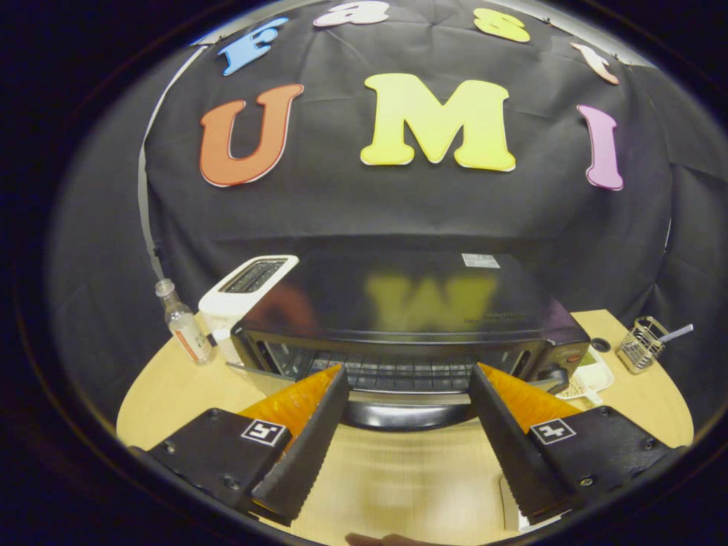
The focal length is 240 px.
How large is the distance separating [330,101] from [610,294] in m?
1.08

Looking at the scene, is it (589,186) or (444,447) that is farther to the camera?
(589,186)

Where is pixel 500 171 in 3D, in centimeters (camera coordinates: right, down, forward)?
(30.6, -28.0, 45.8)

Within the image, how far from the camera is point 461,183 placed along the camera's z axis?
48.7 cm

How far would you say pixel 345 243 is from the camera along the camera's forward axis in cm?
58.2

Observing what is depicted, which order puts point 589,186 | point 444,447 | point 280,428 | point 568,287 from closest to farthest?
point 280,428 < point 444,447 < point 589,186 < point 568,287

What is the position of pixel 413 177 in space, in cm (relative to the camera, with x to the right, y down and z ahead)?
(10.2, -24.7, 49.9)

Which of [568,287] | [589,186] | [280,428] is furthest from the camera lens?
[568,287]

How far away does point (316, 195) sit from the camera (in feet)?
1.79

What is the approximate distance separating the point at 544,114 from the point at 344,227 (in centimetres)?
64.9

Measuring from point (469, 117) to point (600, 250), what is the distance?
58.4 centimetres

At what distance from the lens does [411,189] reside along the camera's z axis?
0.51 metres

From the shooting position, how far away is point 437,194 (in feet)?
1.66

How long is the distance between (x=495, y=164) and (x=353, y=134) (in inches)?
13.34

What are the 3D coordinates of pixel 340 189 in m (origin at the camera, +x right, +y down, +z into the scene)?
(-0.060, -0.219, 0.532)

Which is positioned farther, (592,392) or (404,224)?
(404,224)

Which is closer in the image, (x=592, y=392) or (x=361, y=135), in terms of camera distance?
(x=592, y=392)

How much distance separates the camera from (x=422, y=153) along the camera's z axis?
47.6cm

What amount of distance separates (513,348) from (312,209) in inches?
20.75

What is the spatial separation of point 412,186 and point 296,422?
21.02 inches

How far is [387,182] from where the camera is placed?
1.681ft

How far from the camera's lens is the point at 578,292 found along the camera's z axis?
521 mm

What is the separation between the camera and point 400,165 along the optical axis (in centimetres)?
49.4
